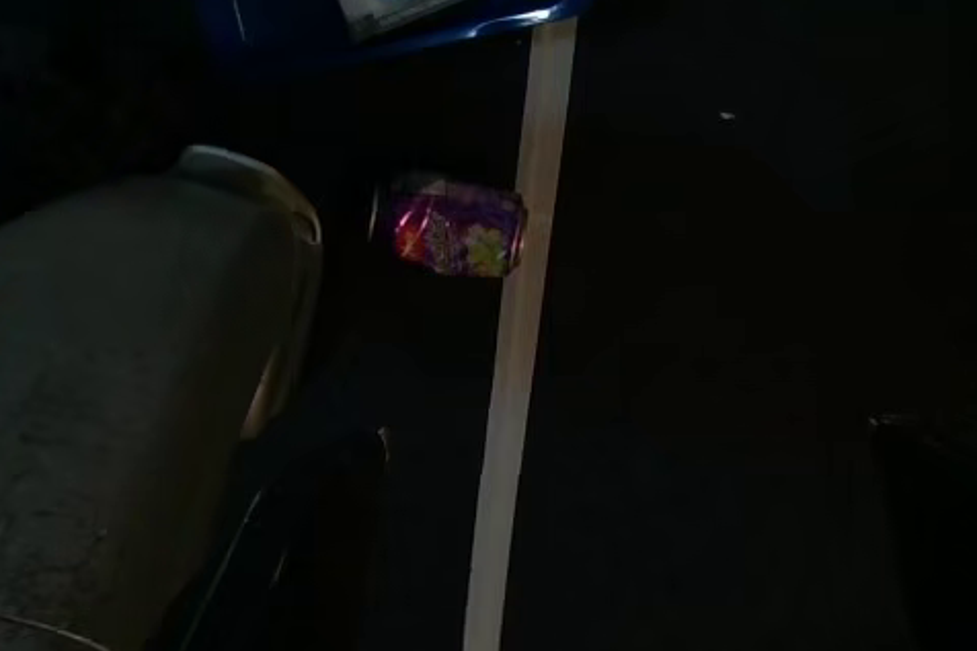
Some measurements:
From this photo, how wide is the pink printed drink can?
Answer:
58 millimetres.
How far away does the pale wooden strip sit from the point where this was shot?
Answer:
567 millimetres.
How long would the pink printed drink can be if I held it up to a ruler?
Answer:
89 millimetres.
